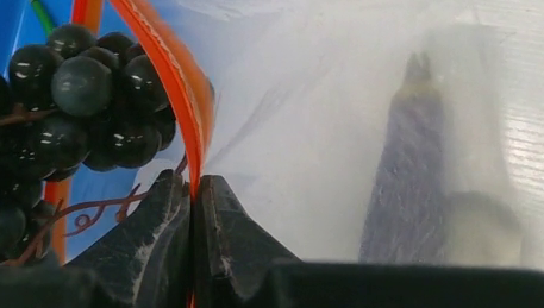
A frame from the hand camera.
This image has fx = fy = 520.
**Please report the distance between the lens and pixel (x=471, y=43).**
36.7 centimeters

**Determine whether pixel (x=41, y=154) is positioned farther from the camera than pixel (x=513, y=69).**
No

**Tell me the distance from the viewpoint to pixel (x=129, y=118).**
16.1 centimeters

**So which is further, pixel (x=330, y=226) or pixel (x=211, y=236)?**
Pixel (x=330, y=226)

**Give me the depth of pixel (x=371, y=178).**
38.6 centimeters

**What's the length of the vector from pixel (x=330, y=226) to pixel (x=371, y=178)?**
4.7 centimeters

